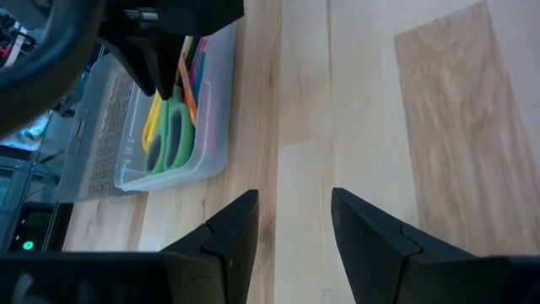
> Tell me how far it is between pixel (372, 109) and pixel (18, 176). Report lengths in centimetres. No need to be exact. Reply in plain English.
About 348 cm apart.
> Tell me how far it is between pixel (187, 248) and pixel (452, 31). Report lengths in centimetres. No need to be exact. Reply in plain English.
About 17 cm apart.
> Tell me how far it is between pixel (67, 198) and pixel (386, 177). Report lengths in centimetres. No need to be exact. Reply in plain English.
About 43 cm apart.
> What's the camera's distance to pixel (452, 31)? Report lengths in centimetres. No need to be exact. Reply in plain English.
Maybe 15 cm.
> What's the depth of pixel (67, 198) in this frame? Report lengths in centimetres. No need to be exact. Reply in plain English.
39 cm from the camera.
